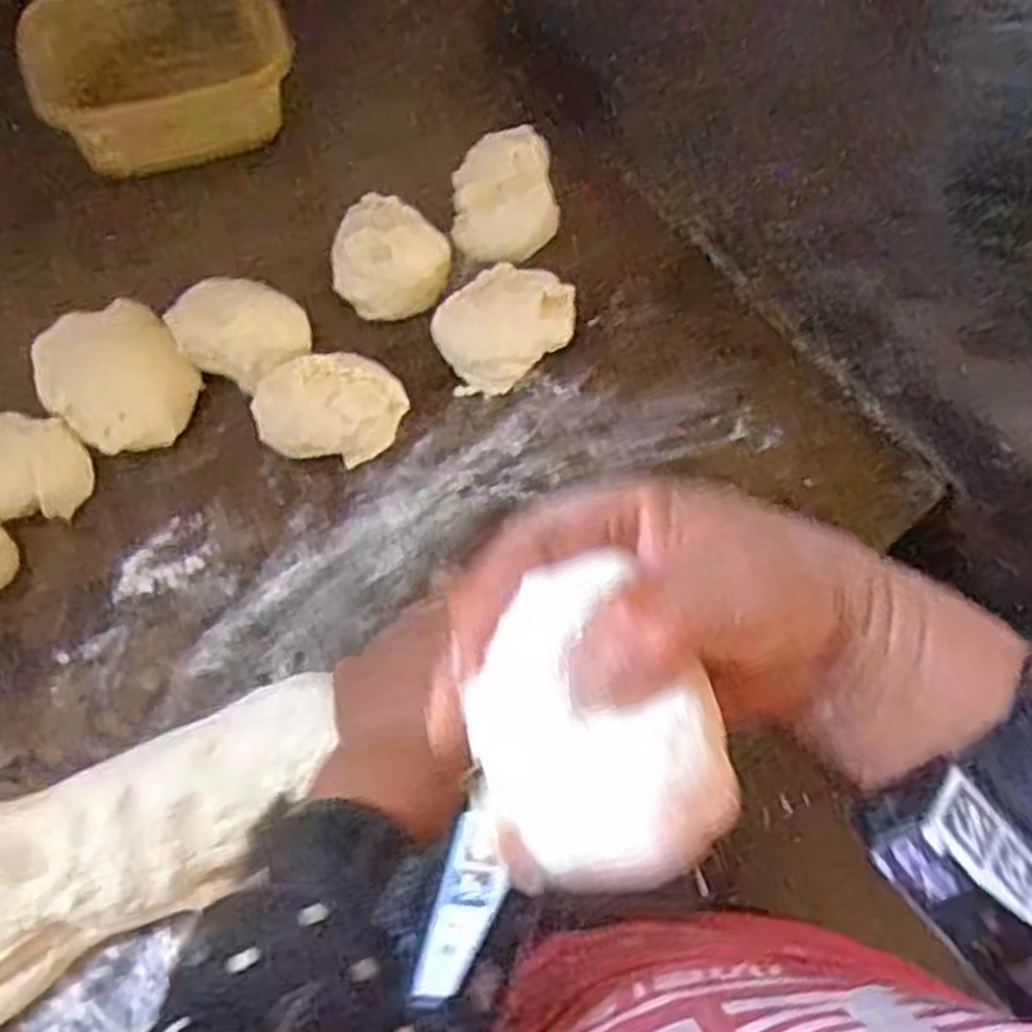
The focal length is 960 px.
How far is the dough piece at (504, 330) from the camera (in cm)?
59.6
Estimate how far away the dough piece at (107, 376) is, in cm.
56.2
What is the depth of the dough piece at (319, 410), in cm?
56.2
